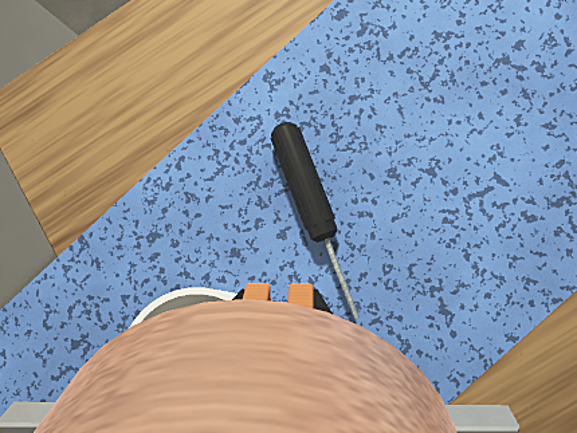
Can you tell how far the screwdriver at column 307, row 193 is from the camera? That's 287 mm.
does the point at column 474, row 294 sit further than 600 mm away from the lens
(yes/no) no
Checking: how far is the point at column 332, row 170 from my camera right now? It's roughly 305 mm from the lens.
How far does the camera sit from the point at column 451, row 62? It's roughly 300 mm from the lens.
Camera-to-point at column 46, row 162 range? Approximately 336 mm.
